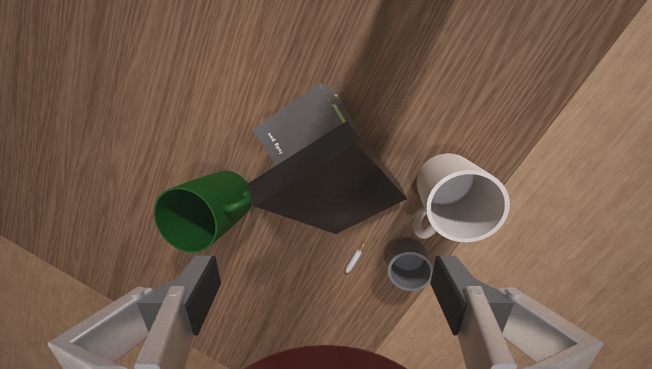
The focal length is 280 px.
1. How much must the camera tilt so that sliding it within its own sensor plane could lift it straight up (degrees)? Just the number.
71
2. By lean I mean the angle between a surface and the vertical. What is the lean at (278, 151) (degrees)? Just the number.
90
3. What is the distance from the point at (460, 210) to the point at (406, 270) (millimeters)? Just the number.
126
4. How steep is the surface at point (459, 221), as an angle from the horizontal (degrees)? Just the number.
90
